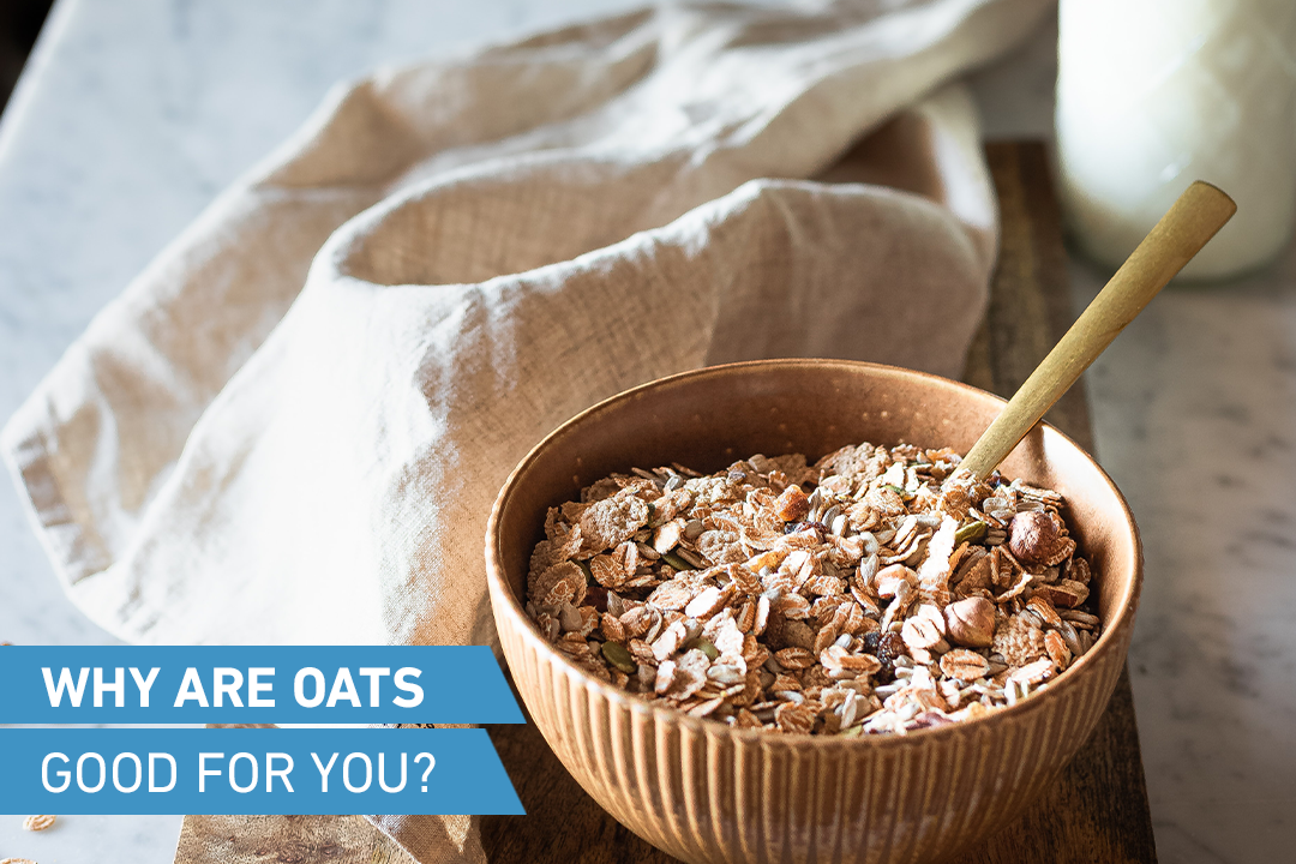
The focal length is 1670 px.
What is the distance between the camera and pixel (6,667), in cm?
49.8 centimeters
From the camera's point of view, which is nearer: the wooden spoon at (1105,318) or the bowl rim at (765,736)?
the bowl rim
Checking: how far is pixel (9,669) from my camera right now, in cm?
49.7 centimeters
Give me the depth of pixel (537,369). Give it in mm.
470 millimeters
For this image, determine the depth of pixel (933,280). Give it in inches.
21.3 inches
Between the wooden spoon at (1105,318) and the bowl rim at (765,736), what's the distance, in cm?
14.9 centimeters
